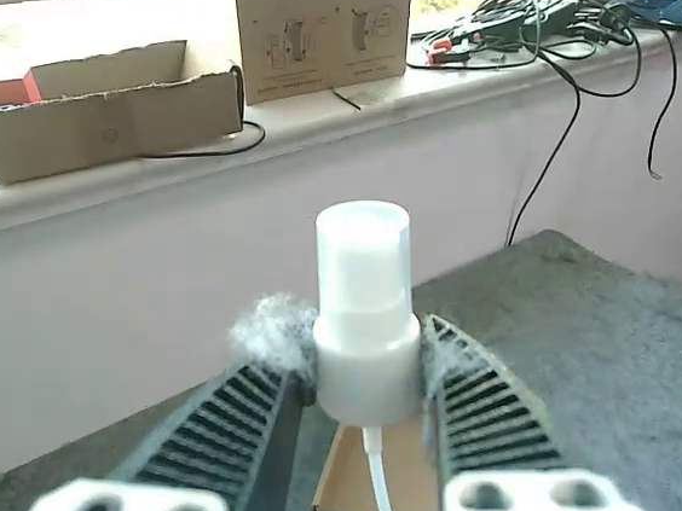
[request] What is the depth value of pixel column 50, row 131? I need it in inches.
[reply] 14.3 inches
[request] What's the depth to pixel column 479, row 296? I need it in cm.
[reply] 68.0 centimeters
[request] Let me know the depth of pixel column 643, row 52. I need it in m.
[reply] 0.675 meters
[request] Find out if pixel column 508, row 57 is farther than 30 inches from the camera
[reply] no
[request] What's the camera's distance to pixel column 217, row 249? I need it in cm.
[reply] 51.3 centimeters
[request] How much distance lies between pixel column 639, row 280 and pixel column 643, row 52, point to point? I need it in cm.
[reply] 28.3 centimeters
